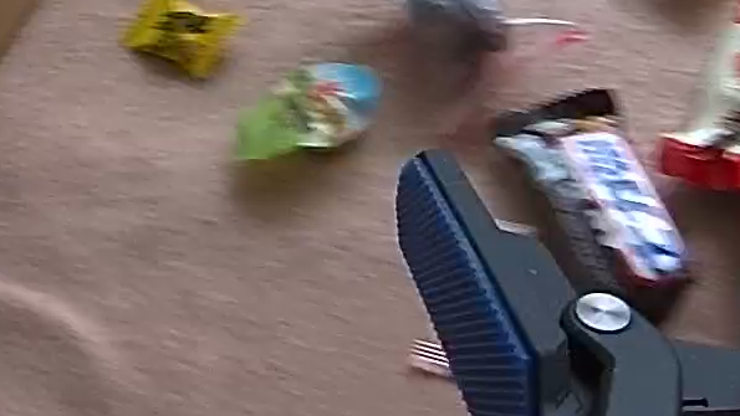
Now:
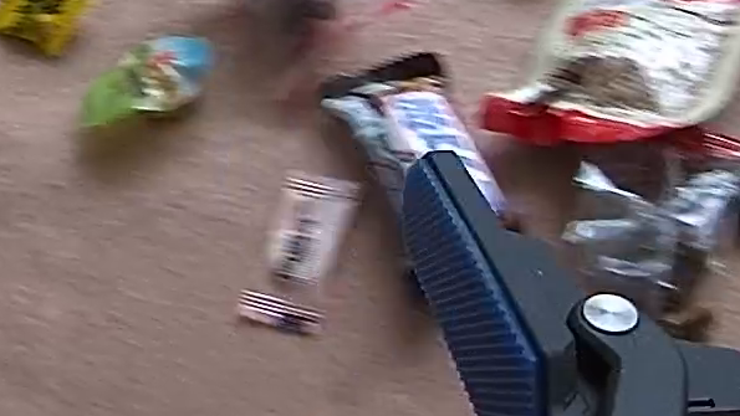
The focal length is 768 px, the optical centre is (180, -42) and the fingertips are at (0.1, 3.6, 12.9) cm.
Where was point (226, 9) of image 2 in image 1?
[385, 32]
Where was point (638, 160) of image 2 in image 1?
out of view
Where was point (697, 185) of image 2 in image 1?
out of view
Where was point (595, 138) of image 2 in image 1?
out of view
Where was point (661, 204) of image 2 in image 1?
out of view
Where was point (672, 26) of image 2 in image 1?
out of view
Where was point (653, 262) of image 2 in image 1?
out of view
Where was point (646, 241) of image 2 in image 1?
out of view
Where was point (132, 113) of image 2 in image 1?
[297, 149]
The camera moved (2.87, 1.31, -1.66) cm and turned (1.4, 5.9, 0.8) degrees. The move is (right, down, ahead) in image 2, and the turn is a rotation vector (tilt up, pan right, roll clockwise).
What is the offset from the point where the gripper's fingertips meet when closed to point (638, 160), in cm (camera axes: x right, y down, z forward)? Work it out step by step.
Same point in image 1: out of view, so can't triangulate
Depth by eye ≈ 17.3 cm
Right of the camera ≈ 12.2 cm
Down from the camera ≈ 5.4 cm
Offset = (right, down, depth) − fingertips = (12.2, 5.4, 17.3) − (0.1, 3.6, 12.9) = (12.1, 1.8, 4.4) cm
If I closed now, would that point be between the fingertips? no
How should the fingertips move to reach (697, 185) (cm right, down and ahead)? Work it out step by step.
Same point in image 1: out of view, so can't triangulate
Depth by eye ≈ 16.0 cm
Right of the camera ≈ 13.4 cm
Down from the camera ≈ 5.9 cm
Offset = (right, down, depth) − fingertips = (13.4, 5.9, 16.0) − (0.1, 3.6, 12.9) = (13.3, 2.3, 3.1) cm
If I closed now, would that point be between the fingertips? no
